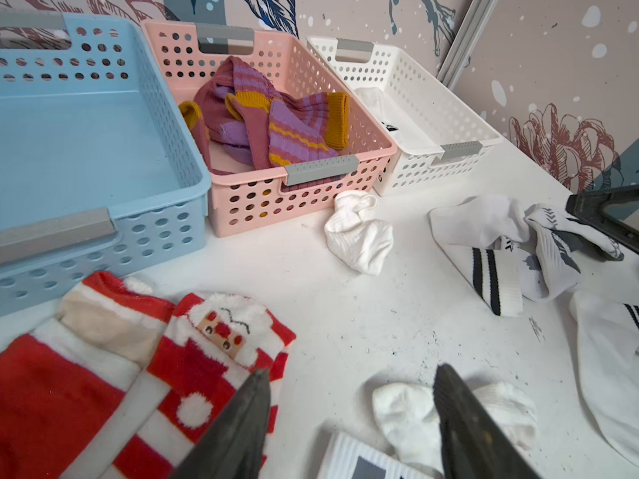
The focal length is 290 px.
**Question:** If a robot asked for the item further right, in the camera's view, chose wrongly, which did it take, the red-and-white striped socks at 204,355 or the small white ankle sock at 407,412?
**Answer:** the red-and-white striped socks

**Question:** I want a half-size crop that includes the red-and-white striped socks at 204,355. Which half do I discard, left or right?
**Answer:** right

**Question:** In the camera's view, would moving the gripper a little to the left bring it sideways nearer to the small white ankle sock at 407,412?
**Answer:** no

